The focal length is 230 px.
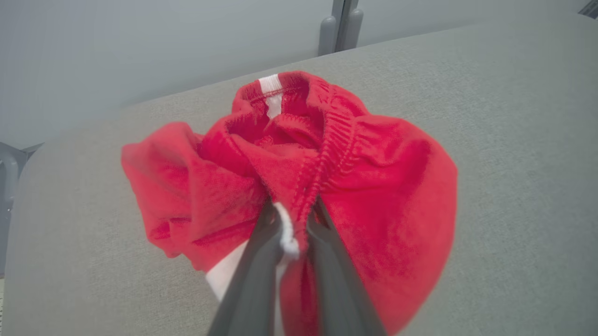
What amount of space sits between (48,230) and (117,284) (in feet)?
0.368

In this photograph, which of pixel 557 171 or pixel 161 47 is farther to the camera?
pixel 161 47

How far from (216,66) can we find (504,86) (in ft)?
1.898

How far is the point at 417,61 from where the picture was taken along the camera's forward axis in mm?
326

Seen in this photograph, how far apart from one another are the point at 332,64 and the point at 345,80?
1.40 inches

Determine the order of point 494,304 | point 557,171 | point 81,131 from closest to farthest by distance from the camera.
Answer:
point 494,304 → point 557,171 → point 81,131

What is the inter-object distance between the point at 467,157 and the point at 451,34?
0.237 meters

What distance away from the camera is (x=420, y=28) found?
65.0cm

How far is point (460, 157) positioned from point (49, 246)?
18.52 inches

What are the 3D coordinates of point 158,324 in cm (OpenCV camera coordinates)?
(-13.0, 13.3, 20.6)

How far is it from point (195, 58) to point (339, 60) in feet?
1.248

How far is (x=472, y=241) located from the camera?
232 millimetres

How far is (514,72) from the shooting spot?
32.0 centimetres

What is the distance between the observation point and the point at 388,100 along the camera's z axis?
0.293 m

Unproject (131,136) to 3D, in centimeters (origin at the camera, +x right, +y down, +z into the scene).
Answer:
(-21.1, -5.6, 28.2)

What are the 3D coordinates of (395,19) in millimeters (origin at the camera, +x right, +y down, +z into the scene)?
(258, -438, 605)

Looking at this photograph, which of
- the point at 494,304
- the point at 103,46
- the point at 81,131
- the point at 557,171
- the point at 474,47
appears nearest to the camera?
the point at 494,304

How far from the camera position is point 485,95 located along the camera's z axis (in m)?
0.299

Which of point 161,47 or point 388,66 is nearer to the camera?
point 388,66

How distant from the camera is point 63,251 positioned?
23.1 centimetres

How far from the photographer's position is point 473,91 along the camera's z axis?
301 millimetres

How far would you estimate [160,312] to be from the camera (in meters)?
0.209

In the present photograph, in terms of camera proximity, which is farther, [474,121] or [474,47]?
[474,47]
